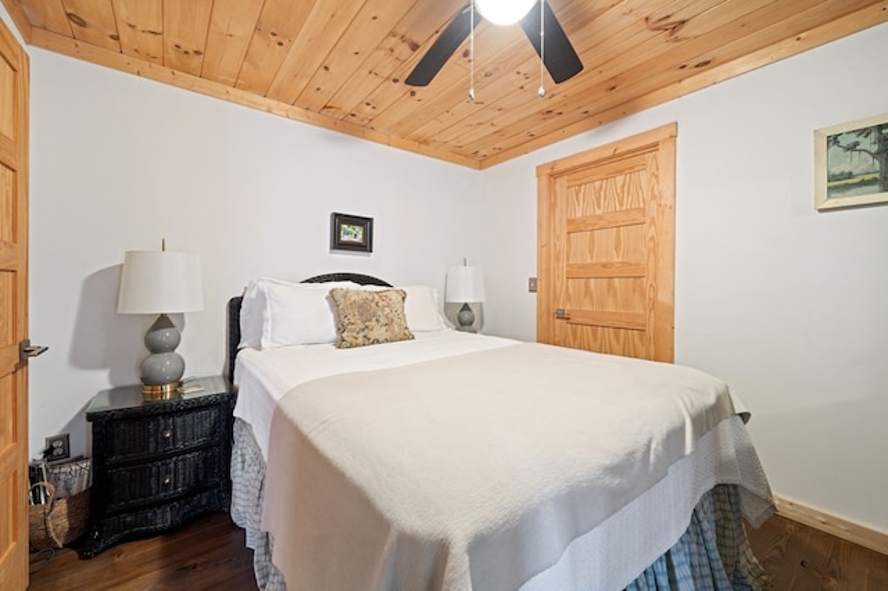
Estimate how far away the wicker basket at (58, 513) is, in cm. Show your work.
Opposite edges: (47, 481), (47, 550)
Physical size ≈ 30.3 cm
Size in pixels = 550 - 481 = 69 px
Focal length ≈ 380 px
Depth = focal length * physical size / size in pixels = 380 * 30.3 / 69 = 166.9 cm
